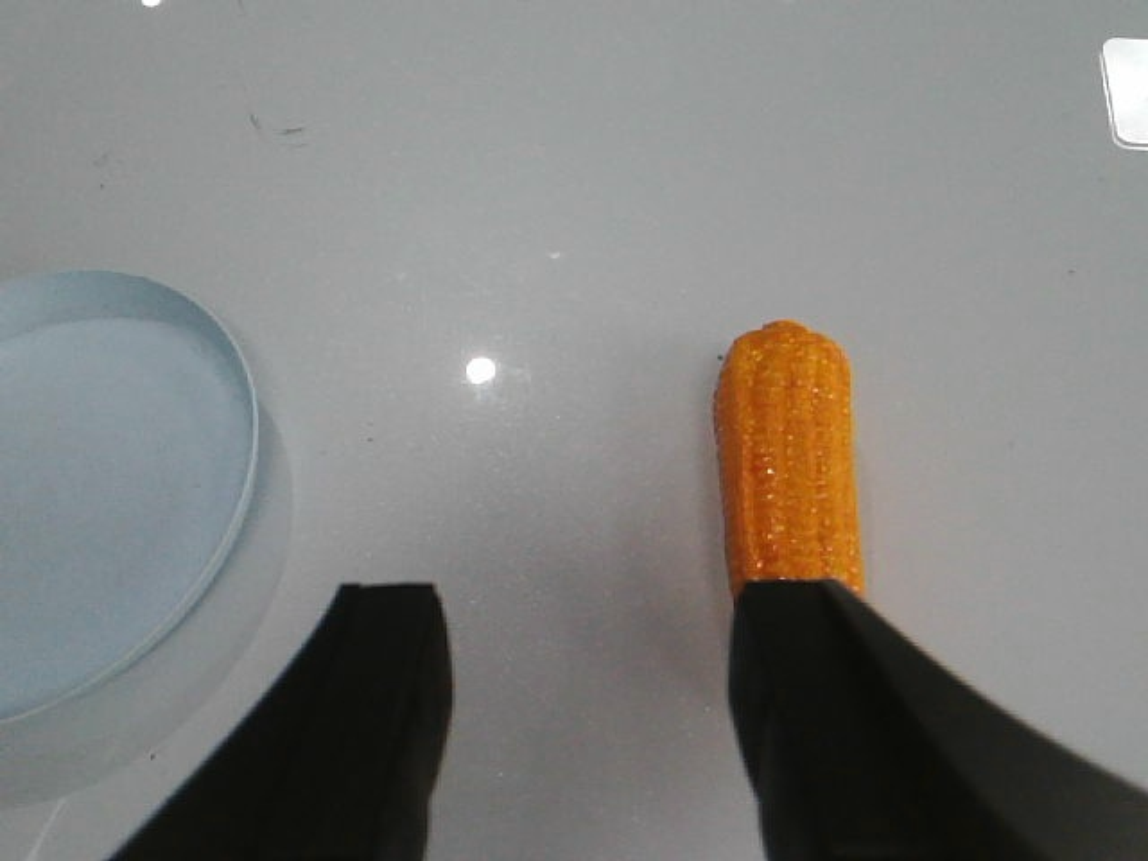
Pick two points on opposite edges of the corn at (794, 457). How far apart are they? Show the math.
Actual size ≈ 4.3 cm
Opposite edges: (719, 463), (851, 454)
Size in pixels = √((851 − 719)² + (463 − 454)²) = 132 px
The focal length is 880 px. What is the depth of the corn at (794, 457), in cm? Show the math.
Distance = focal length × actual size ÷ size in pixels = 880 × 4.3 ÷ 132 = 28.7 cm
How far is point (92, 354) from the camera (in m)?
0.38
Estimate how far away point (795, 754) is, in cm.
8.5
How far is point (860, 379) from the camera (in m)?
0.34
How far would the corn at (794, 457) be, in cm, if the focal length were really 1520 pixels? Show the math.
Distance = focal length × actual size ÷ size in pixels = 1520 × 4.3 ÷ 132 = 49.5 cm
